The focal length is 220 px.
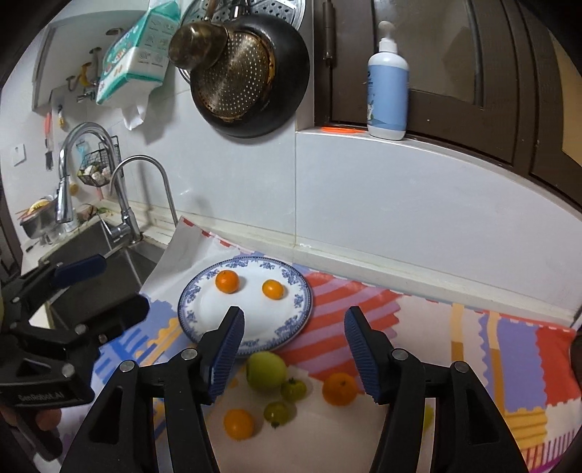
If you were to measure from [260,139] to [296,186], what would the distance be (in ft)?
0.330

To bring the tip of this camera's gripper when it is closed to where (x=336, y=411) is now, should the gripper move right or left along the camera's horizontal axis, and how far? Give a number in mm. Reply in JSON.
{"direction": "right", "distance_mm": 47}

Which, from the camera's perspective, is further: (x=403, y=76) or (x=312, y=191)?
(x=312, y=191)

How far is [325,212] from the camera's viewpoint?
36.0cm

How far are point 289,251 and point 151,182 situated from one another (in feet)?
1.509

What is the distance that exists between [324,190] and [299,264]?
148 millimetres

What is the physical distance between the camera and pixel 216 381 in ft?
0.229

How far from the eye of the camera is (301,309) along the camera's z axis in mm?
330

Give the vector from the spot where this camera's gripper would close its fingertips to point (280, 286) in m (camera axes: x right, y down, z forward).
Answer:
(-0.023, 0.020, 0.224)

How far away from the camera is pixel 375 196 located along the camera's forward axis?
1.015ft

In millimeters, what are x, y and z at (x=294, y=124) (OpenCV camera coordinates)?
(0, -190, 301)

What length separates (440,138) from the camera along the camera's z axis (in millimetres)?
268

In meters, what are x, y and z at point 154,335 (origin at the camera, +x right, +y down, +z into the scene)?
(-0.220, 0.133, 0.286)

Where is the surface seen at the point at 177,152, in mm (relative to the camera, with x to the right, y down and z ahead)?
(-268, -225, 428)

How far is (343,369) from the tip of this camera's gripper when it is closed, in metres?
0.182

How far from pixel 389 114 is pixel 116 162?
62.9 cm

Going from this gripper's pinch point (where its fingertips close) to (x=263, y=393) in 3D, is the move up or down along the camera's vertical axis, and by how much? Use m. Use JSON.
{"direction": "down", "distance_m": 0.134}

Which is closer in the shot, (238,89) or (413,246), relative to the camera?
(238,89)

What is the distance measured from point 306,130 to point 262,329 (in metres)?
0.305

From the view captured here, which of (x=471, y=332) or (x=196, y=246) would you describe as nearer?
(x=471, y=332)

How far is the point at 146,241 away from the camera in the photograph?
1.817 ft

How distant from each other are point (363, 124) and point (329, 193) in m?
0.134

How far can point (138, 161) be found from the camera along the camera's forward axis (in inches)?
20.28

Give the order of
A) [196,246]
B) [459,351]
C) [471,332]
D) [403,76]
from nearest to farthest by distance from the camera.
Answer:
[403,76] → [459,351] → [471,332] → [196,246]

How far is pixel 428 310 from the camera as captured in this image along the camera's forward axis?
1.042 feet

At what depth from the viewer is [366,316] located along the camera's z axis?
1.077 feet

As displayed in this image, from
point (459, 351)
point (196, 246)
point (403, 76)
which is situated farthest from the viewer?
point (196, 246)
